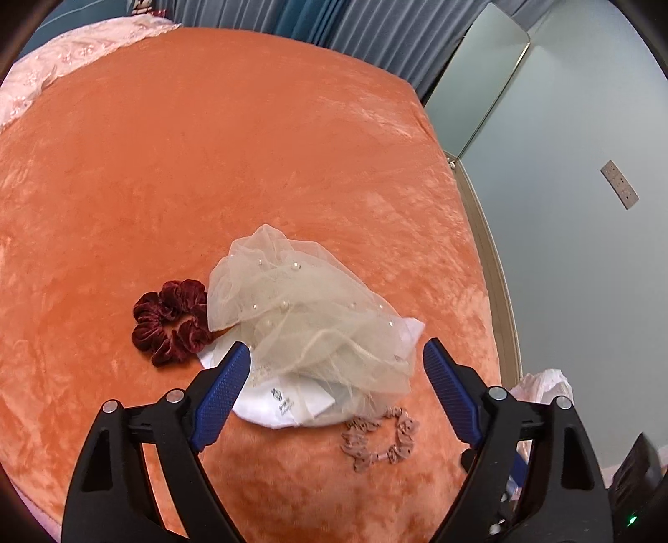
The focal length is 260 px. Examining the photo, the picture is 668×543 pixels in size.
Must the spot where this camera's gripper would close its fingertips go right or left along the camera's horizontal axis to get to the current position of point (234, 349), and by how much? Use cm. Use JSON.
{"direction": "left", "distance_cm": 4.4}

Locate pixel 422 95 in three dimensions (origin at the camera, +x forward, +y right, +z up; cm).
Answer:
(149.0, 64.7, 129.2)

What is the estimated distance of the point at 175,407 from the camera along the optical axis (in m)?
0.064

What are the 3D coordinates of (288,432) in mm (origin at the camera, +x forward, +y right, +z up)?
(190, -40, -139)

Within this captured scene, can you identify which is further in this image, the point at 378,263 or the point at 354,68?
the point at 354,68

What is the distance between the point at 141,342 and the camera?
16.1 cm

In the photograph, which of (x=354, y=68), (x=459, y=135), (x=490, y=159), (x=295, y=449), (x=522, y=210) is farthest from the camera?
(x=459, y=135)

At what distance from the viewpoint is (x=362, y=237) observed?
0.336m

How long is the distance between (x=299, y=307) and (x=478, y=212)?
5.582 ft

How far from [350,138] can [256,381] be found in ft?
1.523

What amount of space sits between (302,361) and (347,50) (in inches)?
75.51

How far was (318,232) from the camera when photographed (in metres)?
0.313

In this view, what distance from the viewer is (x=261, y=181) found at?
324 mm

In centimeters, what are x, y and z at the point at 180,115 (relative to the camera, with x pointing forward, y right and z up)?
(34.6, -28.5, 28.9)

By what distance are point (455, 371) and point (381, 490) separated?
0.198m

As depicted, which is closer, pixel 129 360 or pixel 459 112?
pixel 129 360

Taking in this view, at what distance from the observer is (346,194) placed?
0.371m

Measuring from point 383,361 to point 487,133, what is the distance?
2072 millimetres

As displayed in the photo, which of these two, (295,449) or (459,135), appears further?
(459,135)

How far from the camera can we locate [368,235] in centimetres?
34.2

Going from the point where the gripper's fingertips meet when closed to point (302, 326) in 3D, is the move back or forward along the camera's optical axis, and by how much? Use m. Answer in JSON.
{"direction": "forward", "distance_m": 0.028}

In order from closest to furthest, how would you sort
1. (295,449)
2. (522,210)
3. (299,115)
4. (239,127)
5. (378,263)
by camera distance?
1. (295,449)
2. (378,263)
3. (239,127)
4. (299,115)
5. (522,210)

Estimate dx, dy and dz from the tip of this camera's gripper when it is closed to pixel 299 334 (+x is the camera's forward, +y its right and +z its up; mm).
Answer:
(27, -22, -5)

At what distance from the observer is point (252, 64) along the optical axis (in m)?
0.564

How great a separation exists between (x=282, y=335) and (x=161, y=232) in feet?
0.644

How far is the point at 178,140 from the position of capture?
313 millimetres

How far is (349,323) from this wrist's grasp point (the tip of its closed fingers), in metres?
0.037
